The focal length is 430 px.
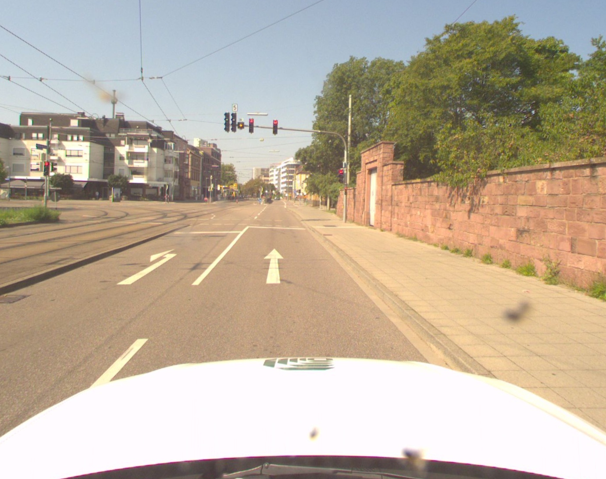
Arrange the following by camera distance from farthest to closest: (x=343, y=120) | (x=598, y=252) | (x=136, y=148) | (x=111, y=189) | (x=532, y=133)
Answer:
(x=136, y=148)
(x=111, y=189)
(x=343, y=120)
(x=532, y=133)
(x=598, y=252)

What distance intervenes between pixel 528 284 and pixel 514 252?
5.19 feet

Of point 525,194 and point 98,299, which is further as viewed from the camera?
point 525,194

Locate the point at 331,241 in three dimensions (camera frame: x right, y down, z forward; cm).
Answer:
(89, 1, 1361)

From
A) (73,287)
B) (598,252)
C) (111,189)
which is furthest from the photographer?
(111,189)

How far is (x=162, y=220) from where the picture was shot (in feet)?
79.3

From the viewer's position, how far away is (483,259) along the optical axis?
934 cm

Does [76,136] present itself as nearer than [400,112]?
No

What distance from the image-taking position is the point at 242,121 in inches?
944

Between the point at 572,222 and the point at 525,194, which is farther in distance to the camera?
the point at 525,194

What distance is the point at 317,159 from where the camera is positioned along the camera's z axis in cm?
3564

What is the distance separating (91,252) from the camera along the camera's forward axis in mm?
10723

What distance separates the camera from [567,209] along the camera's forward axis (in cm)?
681

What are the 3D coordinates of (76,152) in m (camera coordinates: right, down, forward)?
(-39.53, -15.05, 72.03)

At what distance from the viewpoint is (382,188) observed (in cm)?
1856

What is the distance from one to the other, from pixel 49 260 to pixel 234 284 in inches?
194

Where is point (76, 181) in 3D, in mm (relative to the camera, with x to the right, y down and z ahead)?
(-38638, -9734, 70894)

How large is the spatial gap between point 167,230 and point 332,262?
33.1 feet

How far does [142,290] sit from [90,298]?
0.83 m

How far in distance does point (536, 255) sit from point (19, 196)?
247 feet

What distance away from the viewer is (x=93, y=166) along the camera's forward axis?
74183 millimetres

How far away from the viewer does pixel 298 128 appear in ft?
80.5

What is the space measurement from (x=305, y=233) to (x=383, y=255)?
795 cm
